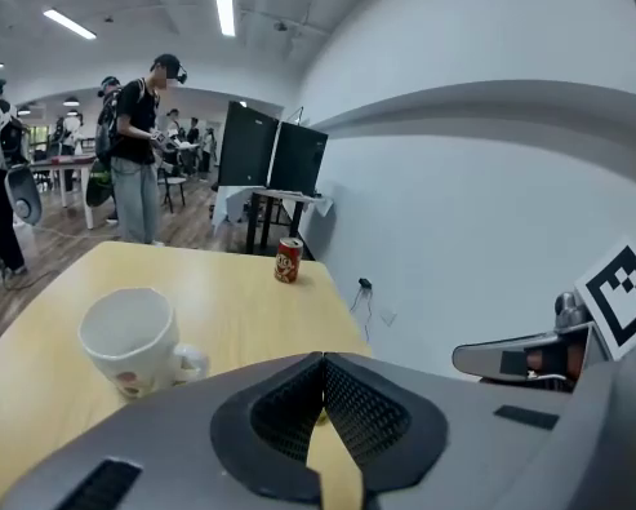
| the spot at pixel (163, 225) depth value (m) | 1.93 |
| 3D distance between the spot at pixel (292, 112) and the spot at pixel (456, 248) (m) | 4.16 |
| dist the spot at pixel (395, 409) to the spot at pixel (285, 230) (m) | 2.79 |
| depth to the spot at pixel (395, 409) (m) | 0.06 |
